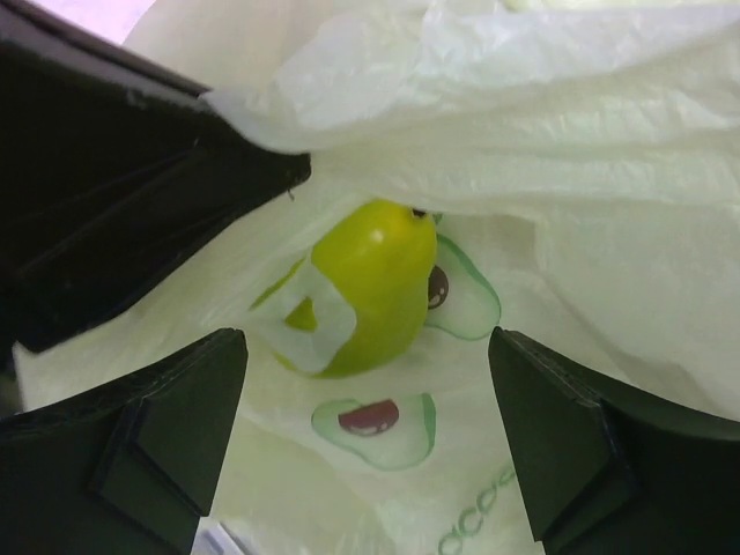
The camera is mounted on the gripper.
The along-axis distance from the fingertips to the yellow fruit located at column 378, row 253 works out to 0.9 in.
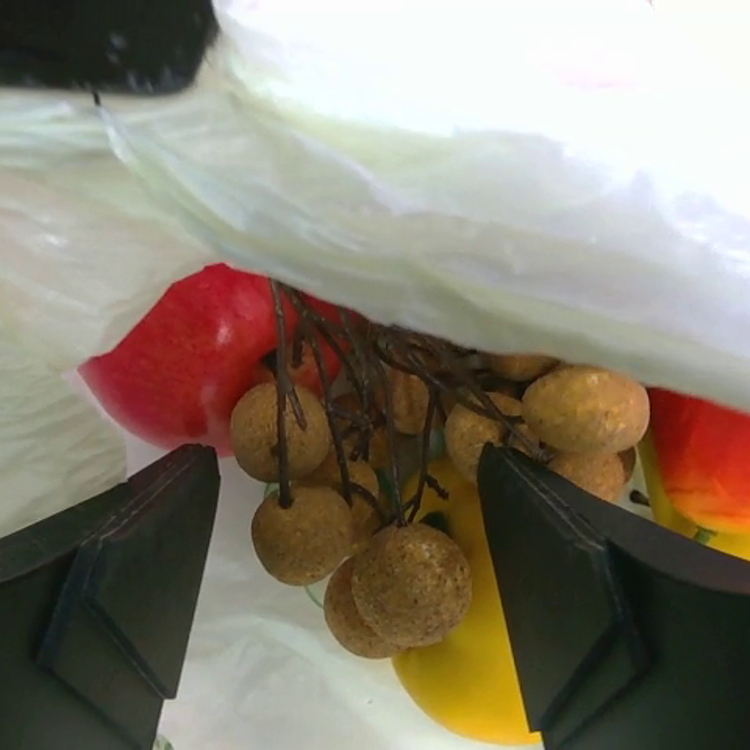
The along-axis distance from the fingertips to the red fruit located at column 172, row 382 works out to 0.4 in.
